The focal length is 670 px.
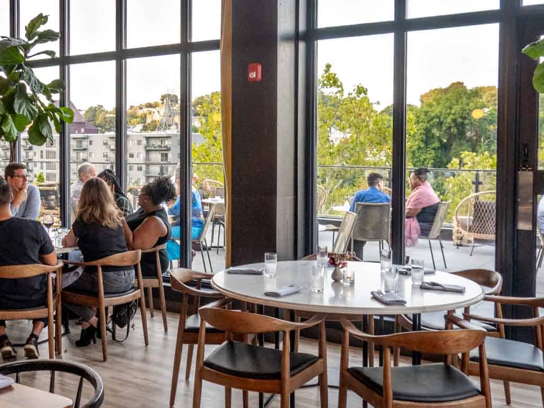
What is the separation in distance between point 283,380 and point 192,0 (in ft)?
13.6

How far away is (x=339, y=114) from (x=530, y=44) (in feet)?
5.38

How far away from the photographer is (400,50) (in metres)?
5.18

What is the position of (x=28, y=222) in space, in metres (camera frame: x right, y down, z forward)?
(-1.63, 0.12, 4.30)

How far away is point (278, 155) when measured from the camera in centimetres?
527

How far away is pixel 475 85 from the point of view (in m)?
4.97

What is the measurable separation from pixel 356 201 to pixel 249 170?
884 millimetres

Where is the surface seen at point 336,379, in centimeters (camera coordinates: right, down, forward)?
(41, 113, 446)

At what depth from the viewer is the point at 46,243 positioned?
437 centimetres

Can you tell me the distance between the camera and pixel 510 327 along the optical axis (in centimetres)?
487

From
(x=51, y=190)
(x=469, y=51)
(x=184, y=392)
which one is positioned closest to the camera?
(x=184, y=392)

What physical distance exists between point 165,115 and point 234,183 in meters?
1.36

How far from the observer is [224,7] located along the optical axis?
217 inches

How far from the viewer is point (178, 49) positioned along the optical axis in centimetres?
619

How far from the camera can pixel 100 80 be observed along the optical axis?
6743mm

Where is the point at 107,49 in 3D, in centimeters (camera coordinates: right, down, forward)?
(-169, -159, 664)

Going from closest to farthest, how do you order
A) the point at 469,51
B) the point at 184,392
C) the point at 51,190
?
the point at 184,392 → the point at 469,51 → the point at 51,190

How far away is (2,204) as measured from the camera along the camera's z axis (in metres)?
4.26

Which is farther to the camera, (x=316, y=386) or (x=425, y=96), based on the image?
(x=425, y=96)

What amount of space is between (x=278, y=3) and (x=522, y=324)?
3.02 meters

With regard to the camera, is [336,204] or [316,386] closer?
[316,386]

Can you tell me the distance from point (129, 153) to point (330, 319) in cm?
362
